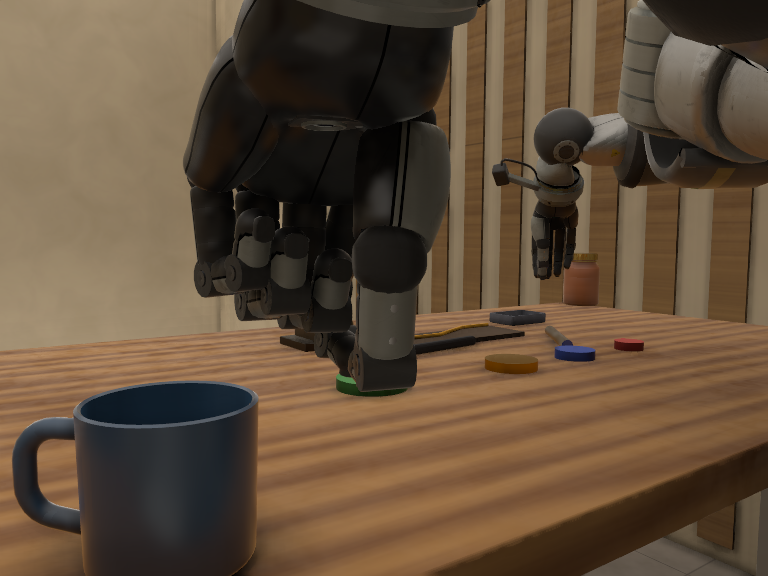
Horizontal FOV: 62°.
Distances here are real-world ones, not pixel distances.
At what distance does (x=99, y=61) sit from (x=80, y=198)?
2.988 ft

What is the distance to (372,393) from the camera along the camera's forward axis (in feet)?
2.107

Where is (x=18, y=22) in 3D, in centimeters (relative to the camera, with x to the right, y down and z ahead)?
(-224.8, -163.3, 393.7)

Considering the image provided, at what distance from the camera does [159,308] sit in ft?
14.950

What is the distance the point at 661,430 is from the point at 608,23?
178.3 cm

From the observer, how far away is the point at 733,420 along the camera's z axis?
1.864 feet

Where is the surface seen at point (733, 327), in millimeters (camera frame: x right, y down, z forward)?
(623, 70, 1141)

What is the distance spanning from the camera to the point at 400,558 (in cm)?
32.3

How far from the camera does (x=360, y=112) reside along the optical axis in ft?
0.497

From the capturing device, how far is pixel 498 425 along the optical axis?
1.801 ft

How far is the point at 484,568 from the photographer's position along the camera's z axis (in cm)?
33.3

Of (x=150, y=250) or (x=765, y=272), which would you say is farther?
(x=150, y=250)

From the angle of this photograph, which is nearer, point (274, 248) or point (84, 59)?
point (274, 248)

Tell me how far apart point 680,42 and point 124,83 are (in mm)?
4501

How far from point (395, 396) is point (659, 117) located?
348mm

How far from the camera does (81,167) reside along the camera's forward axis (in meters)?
4.199

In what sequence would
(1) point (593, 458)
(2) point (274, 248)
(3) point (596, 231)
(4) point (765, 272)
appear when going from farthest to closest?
(3) point (596, 231), (4) point (765, 272), (1) point (593, 458), (2) point (274, 248)

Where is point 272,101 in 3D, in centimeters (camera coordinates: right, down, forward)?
(-2.6, -4.3, 14.9)

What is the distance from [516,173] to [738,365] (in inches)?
62.82

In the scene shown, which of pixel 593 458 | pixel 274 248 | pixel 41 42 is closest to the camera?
pixel 274 248

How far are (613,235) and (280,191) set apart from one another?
6.420ft

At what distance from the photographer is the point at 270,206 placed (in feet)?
0.656
